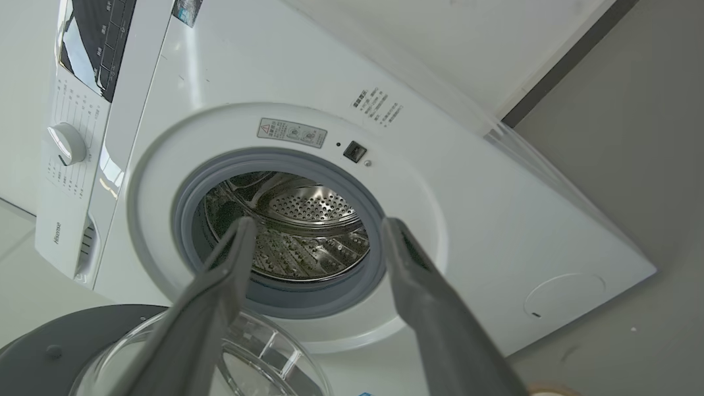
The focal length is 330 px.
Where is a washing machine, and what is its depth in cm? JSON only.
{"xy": [237, 110], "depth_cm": 39.0}
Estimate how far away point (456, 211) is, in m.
0.42
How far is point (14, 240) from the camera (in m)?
1.18
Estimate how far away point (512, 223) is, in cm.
41.7
